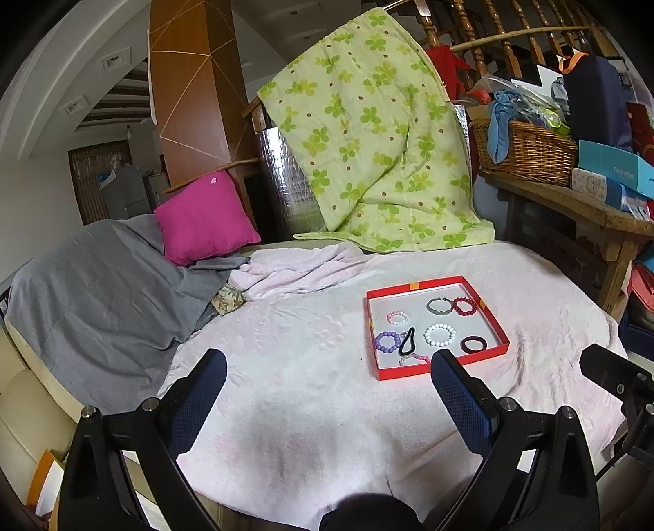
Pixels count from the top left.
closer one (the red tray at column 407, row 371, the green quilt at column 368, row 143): The red tray
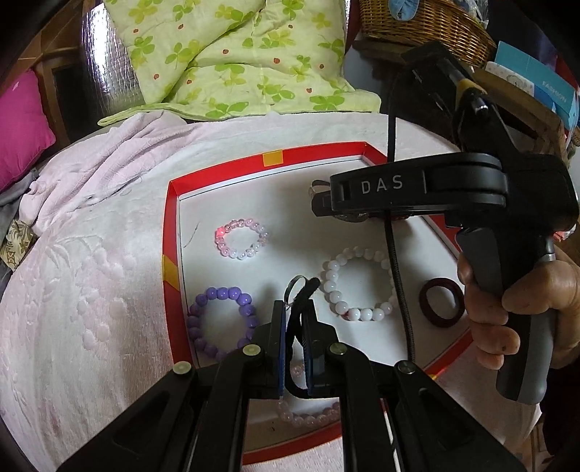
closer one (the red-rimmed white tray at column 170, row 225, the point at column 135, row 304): The point at column 135, row 304
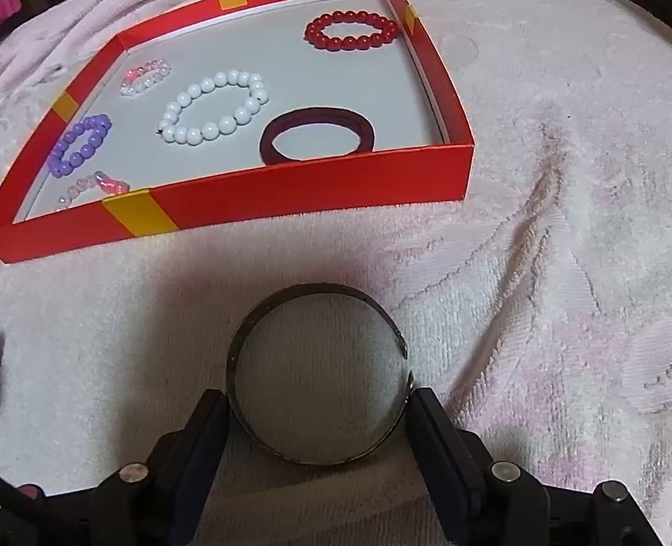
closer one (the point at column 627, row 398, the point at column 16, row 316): The point at column 627, row 398
